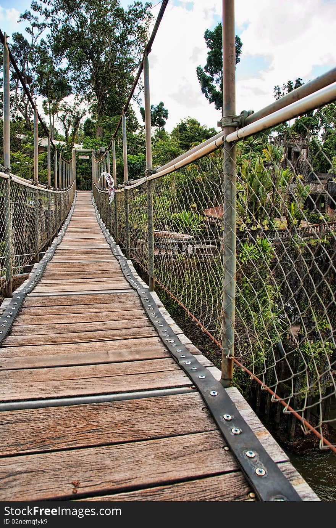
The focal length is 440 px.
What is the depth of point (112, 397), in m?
2.193
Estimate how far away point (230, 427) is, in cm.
197.6
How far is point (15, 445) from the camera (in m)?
1.886
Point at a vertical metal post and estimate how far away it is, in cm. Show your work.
Position in the image: (149, 169)
Edge pixels: (145, 55), (152, 289)
Apparent size = √((152 - 145)² + (289 - 55)²) = 234 px
Actual size ≈ 215.0 cm
Depth = focal length · actual size / apparent size = 440 · 215.0 / 234 = 404.3 cm
